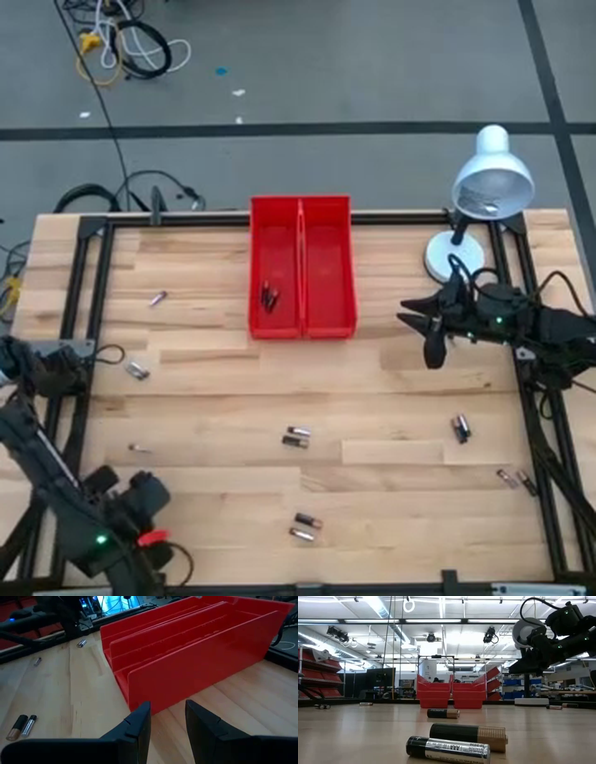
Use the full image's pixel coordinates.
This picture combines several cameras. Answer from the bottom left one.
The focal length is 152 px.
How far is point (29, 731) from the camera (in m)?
0.266
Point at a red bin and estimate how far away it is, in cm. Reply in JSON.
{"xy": [187, 656], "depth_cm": 20.1}
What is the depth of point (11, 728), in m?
0.286
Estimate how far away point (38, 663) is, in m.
0.487
